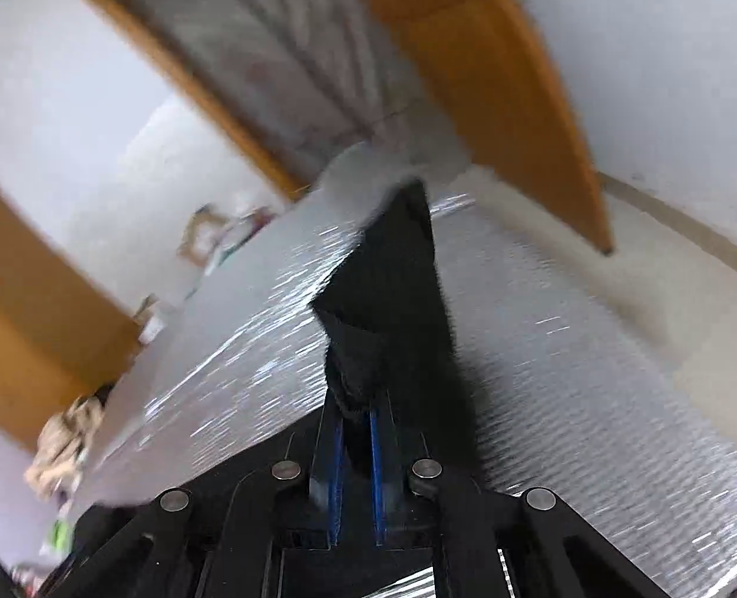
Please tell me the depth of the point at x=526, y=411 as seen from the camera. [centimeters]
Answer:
17.1 cm
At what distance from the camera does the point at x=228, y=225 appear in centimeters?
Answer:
129.9 cm
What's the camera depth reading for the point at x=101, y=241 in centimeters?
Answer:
130.6 cm
